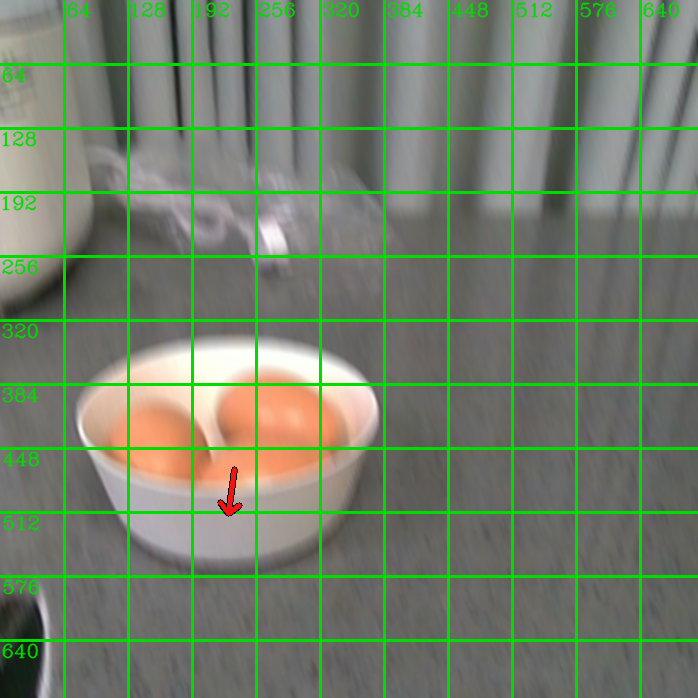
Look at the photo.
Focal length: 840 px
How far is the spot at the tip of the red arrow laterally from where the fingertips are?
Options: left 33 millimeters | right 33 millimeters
left 33 millimeters

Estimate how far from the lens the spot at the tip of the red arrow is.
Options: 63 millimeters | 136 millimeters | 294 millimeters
294 millimeters

